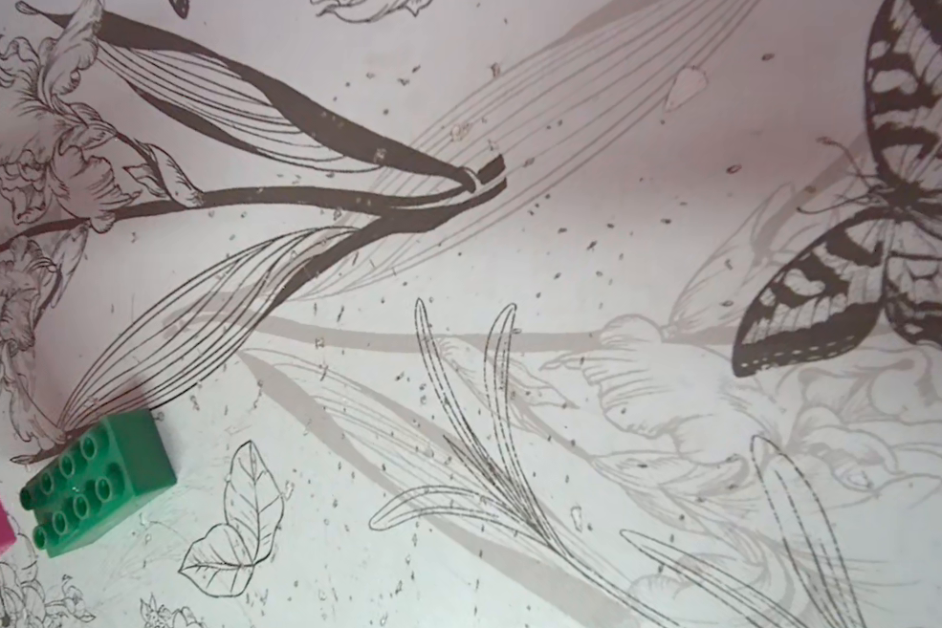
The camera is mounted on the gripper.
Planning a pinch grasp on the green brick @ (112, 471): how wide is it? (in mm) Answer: about 35 millimeters
